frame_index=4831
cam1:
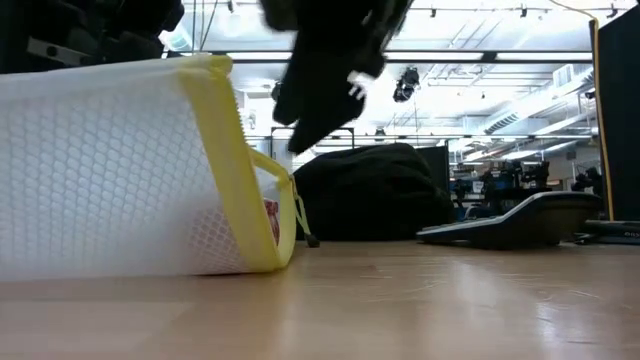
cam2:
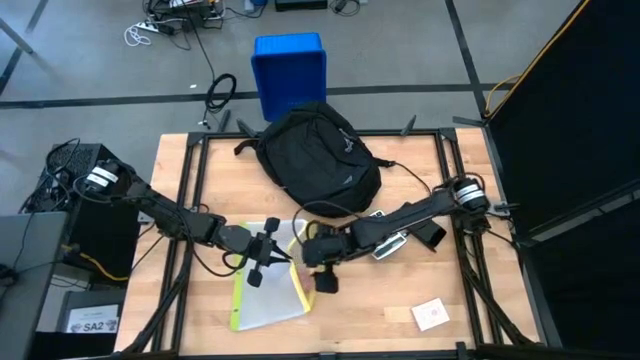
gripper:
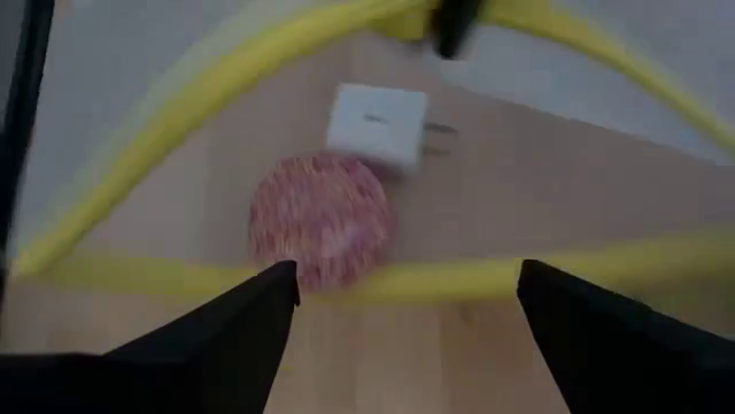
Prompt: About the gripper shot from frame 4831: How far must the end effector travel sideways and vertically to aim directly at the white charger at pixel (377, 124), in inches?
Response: left: 0.2 / up: 1.0

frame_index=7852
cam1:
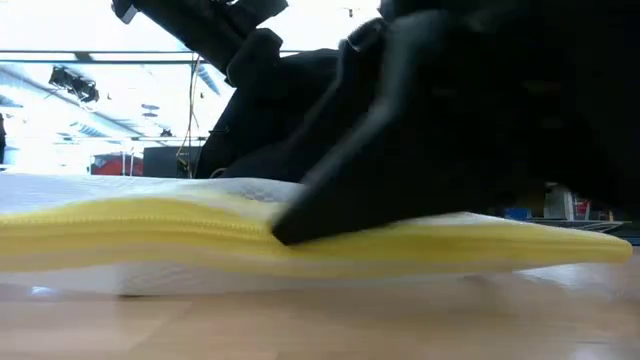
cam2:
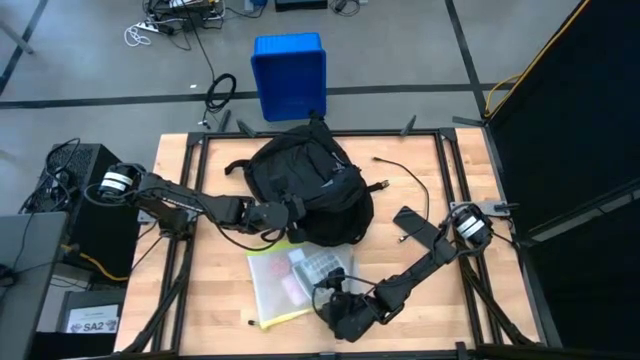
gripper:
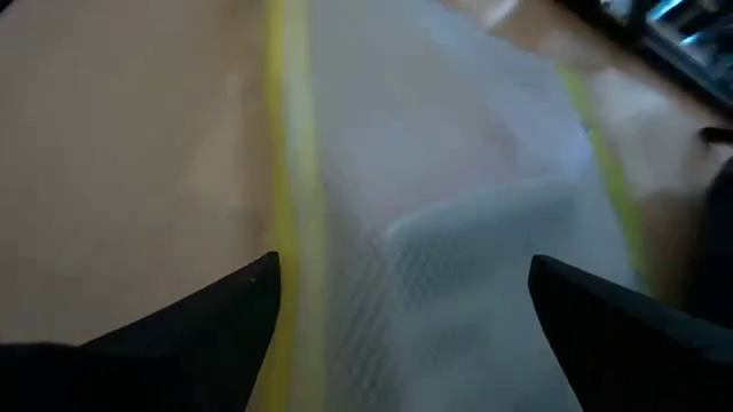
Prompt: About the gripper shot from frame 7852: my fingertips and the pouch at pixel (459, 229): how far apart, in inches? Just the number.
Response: 3.4

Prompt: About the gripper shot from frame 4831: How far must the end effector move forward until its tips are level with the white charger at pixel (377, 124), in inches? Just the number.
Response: 4.6

